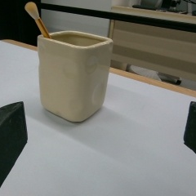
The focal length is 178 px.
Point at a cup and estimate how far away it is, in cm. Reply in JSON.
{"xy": [73, 75], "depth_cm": 20.5}
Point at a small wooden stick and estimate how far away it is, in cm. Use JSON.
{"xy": [37, 18], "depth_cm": 19.9}
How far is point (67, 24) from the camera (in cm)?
158.6
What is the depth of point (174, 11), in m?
1.364
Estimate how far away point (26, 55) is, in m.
0.487
